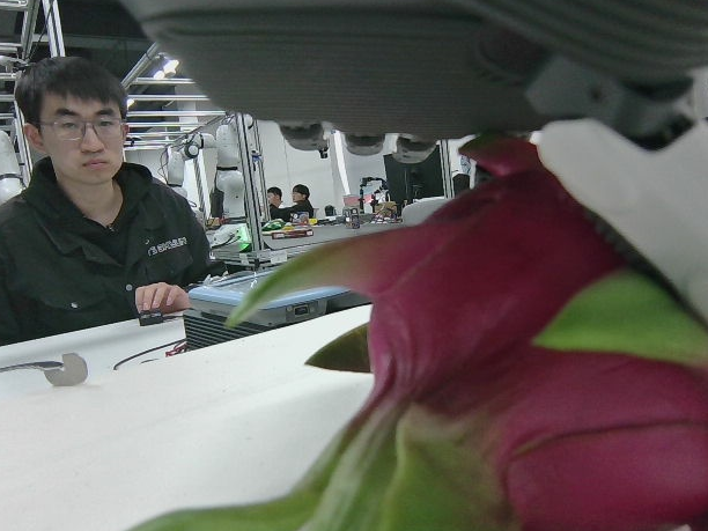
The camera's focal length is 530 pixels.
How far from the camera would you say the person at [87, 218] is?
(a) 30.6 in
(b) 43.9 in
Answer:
(b) 43.9 in
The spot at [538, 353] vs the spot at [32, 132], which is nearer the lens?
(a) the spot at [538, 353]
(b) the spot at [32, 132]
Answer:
(a) the spot at [538, 353]
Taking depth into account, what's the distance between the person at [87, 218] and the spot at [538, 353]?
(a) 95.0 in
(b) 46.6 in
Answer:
(b) 46.6 in
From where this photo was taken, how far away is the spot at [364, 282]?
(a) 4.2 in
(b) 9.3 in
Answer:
(a) 4.2 in
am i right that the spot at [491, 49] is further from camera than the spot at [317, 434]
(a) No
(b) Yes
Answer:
(a) No
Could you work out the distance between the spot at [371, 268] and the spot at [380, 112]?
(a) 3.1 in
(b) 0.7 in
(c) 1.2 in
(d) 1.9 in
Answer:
(c) 1.2 in
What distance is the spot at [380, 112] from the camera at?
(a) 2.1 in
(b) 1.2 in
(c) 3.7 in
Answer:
(c) 3.7 in
